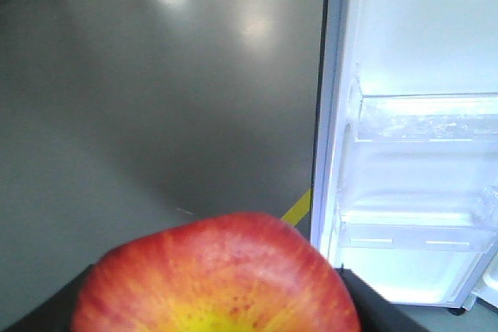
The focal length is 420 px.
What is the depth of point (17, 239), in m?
1.486
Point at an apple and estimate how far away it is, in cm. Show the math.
Position in the image: (219, 312)
Opposite edges: (74, 311), (355, 311)
Size in the image = 355 - 74 = 281 px
True size ≈ 6.0 cm
Distance from the camera = focal length * true size / size in the image = 420 * 6.0 / 281 = 9.0 cm
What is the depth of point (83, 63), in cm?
227.0
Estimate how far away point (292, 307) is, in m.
0.089
